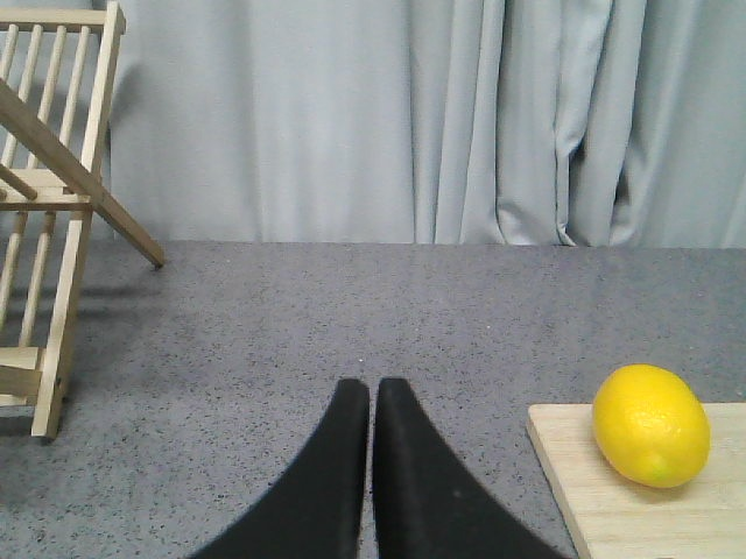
To reach the lemon, the hand has to go right.
In the photo, the wooden rack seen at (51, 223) is found to the left of the gripper.
Depth-wise, along the approach, the wooden rack lies in front of the fingers by thirty-six centimetres.
Only counting the approach direction, the lemon is forward of the fingertip plane by nineteen centimetres.
Per the wrist feed, pointing the jaws at the lemon needs a move down.
